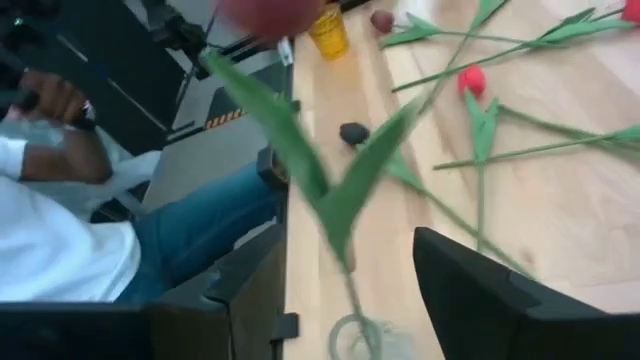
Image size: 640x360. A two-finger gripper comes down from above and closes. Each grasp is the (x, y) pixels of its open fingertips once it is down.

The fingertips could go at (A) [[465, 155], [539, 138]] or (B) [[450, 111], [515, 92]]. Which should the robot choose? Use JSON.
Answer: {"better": "B", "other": "off_balance"}

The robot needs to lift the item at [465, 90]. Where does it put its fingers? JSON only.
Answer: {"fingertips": [[463, 114], [506, 106]]}

